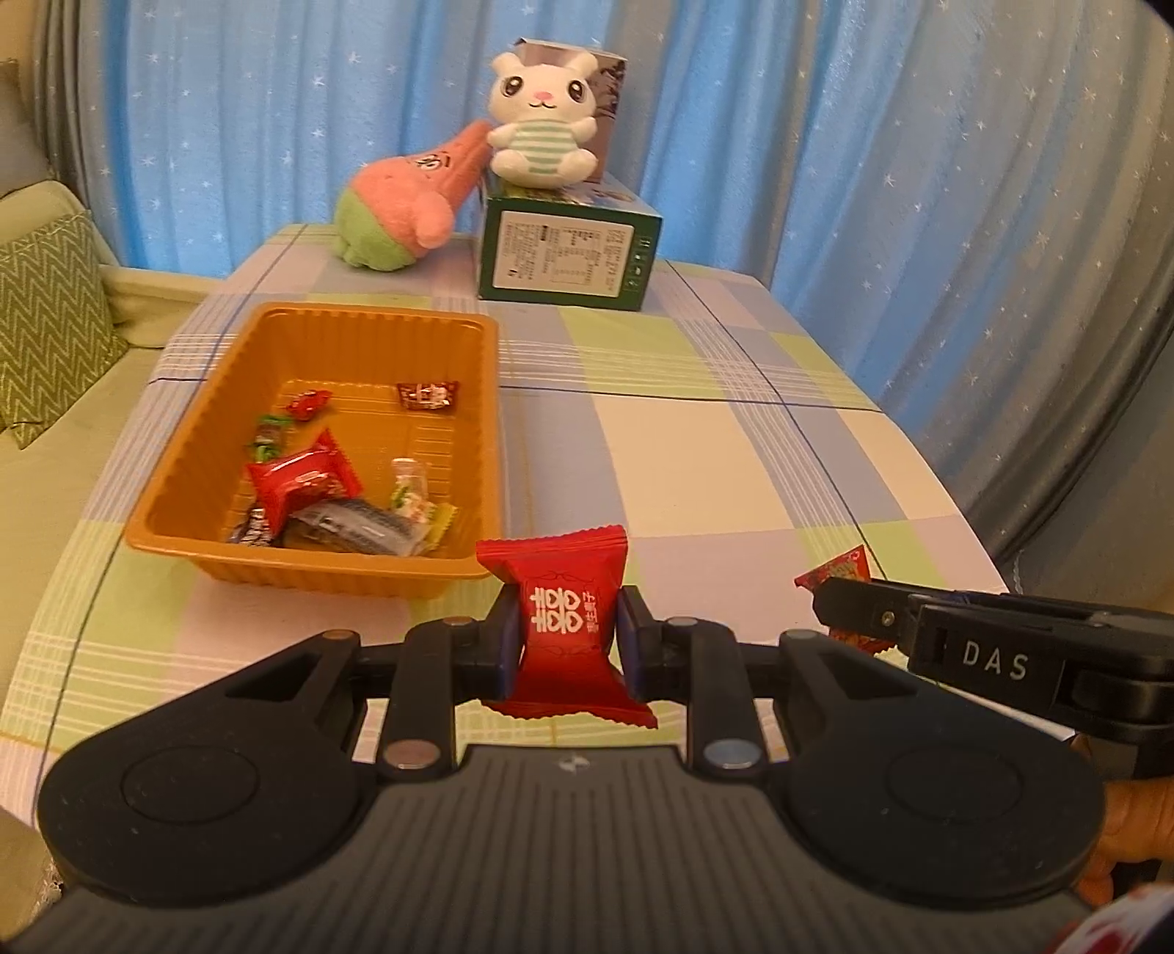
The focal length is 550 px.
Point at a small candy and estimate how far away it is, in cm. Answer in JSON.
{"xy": [438, 395], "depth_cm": 44.5}
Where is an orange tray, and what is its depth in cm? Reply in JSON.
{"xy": [291, 349], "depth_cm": 43.3}
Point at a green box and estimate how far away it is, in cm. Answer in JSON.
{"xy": [580, 243], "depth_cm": 59.8}
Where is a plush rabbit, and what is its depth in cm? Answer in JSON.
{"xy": [544, 104], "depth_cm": 52.3}
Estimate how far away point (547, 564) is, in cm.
14.8
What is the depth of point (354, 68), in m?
0.718
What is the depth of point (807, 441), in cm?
53.3
